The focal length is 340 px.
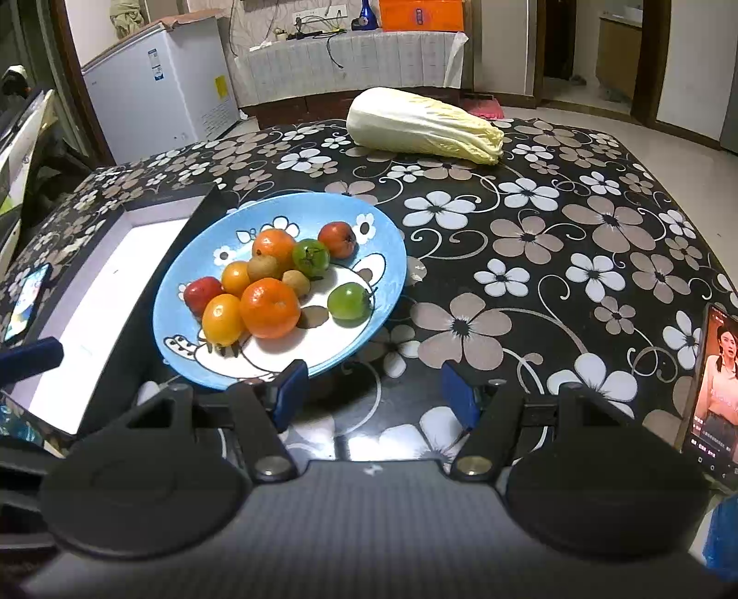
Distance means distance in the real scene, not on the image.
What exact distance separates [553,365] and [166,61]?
2058 millimetres

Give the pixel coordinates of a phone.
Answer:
[712,391]

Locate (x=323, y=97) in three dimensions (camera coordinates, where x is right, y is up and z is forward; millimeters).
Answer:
(-278, 1015, 1657)

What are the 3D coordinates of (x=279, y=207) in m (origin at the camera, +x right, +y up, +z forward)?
(-0.092, 0.075, 0.320)

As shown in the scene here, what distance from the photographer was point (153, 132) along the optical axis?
5.309 ft

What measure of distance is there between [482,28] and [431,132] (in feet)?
5.994

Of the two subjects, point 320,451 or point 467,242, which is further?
point 467,242

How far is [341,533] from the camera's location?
4.0cm

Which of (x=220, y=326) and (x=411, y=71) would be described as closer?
(x=220, y=326)

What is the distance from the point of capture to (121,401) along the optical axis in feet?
0.643

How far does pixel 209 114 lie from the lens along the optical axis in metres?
1.739

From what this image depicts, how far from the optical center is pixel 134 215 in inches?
14.94

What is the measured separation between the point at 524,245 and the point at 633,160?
33.7 cm

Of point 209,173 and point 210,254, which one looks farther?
point 209,173

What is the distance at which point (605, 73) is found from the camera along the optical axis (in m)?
2.206

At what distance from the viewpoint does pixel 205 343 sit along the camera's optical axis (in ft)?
0.783

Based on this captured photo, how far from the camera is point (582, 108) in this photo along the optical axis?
189.4 cm

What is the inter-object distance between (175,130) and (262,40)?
0.822 meters
